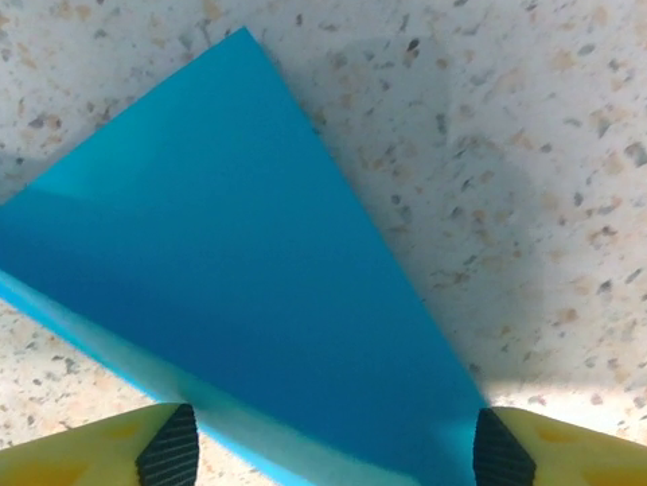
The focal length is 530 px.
- point (x=81, y=232) ↔ the folded paper plane @ (x=234, y=321) distance: 3.3 cm.
- point (x=447, y=374)–point (x=75, y=341) distance: 7.7 cm.
- true distance point (x=179, y=177) to point (x=509, y=24): 6.4 cm.
- point (x=608, y=163)–point (x=467, y=284) distance: 3.4 cm.
- the folded paper plane @ (x=234, y=321) range from camera: 9.9 cm.
- point (x=467, y=284) z distance from camera: 10.1 cm.
- point (x=75, y=341) depth (from camera): 11.1 cm.
- depth at point (x=81, y=232): 9.8 cm.
